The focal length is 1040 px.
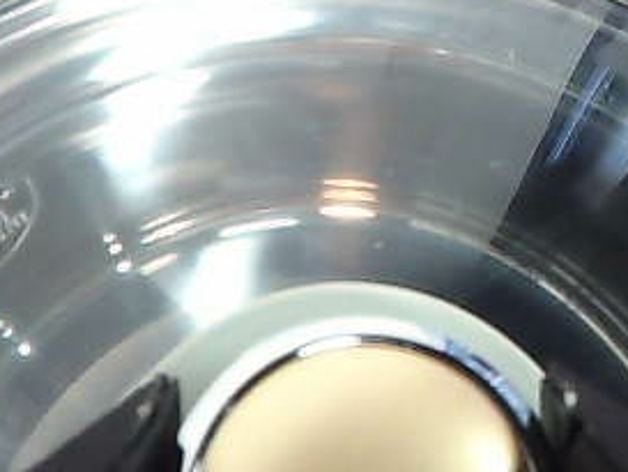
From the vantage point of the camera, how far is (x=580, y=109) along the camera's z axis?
218 millimetres

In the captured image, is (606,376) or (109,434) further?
(606,376)

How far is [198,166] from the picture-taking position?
8.76 inches

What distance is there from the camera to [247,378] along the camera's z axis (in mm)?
116

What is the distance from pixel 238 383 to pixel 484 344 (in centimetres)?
4.2

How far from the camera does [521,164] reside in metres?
0.228

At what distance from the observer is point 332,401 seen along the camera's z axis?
113 millimetres

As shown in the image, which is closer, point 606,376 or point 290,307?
point 290,307

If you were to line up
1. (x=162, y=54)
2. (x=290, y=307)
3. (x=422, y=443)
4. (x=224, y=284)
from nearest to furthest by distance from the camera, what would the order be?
(x=422, y=443) → (x=290, y=307) → (x=162, y=54) → (x=224, y=284)

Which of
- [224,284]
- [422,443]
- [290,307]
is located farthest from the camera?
[224,284]

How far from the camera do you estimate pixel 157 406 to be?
12.2 cm

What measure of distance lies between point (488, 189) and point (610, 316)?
1.64 inches

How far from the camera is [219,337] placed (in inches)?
6.21

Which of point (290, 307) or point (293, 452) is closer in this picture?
point (293, 452)

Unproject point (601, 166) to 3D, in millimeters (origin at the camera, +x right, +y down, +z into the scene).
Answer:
(62, -15, 223)

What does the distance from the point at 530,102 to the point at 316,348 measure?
121 mm

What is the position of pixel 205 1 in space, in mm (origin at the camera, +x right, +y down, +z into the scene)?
(-21, -46, 205)

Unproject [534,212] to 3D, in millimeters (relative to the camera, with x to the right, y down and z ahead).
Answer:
(50, -5, 235)

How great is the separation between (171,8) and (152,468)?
11.3cm

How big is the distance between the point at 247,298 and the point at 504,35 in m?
0.085

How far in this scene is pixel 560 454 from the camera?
0.390 feet

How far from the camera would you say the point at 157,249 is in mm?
229
